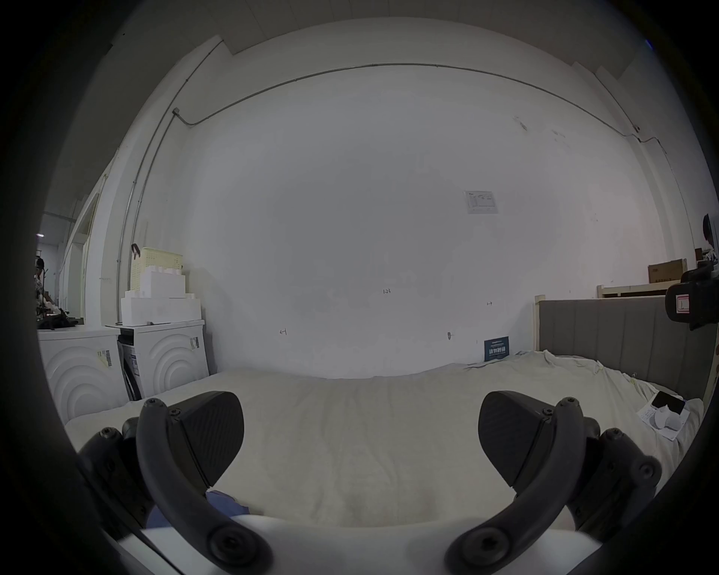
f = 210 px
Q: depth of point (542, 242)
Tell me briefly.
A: That's 3.5ft.
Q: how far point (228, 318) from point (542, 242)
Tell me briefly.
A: Estimated: 7.3ft.
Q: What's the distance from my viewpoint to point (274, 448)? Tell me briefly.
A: Its depth is about 1.5ft.
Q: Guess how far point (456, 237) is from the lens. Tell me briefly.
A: I'd say 3.8ft.
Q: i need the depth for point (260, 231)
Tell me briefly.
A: I'd estimate 4.3ft.
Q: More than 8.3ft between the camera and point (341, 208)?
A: no
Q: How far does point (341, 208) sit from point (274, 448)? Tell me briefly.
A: Looks like 4.1ft.
